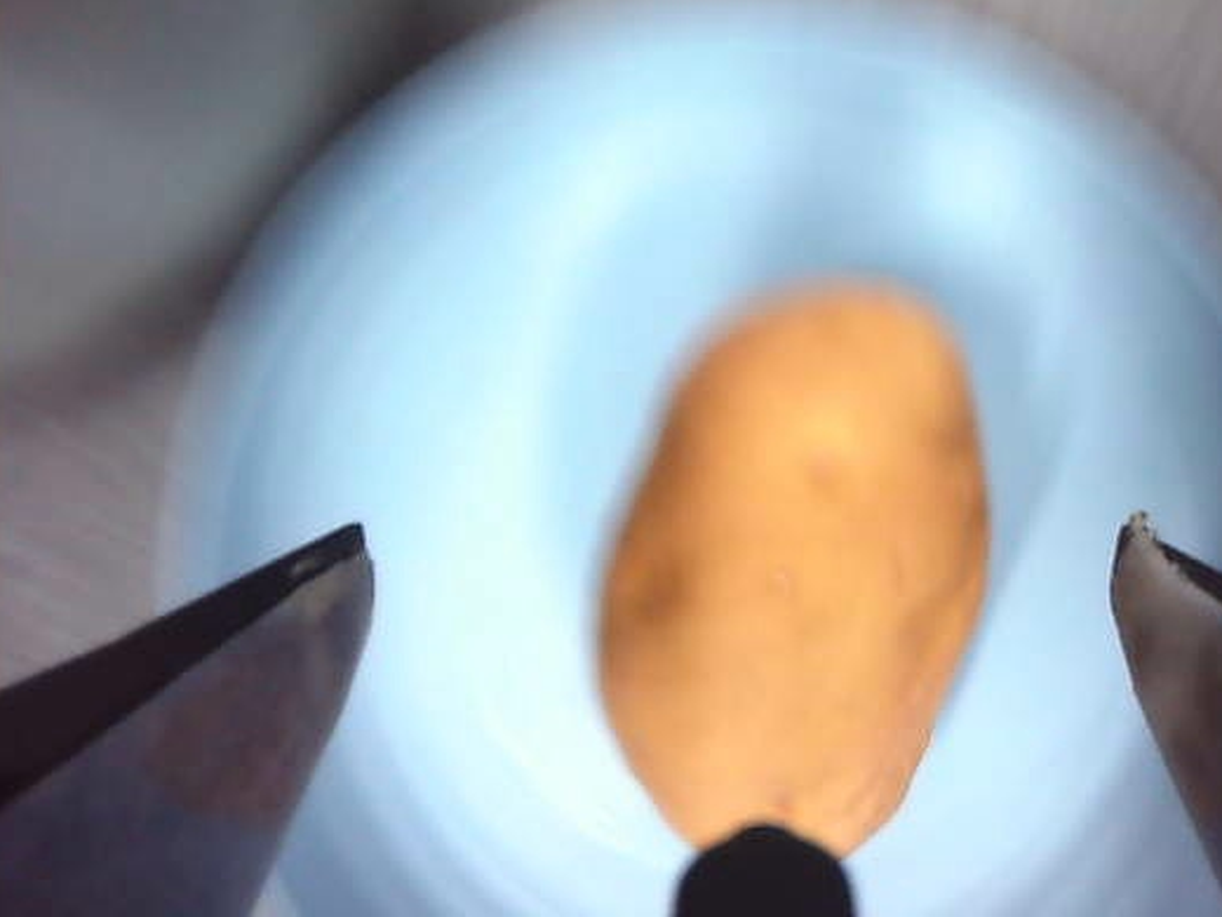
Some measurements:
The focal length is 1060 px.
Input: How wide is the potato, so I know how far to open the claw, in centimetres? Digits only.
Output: 6.0
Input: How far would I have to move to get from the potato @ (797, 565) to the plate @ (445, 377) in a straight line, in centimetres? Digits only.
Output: 9.8
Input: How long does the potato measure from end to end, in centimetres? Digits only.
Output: 9.5
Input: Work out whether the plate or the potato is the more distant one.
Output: plate
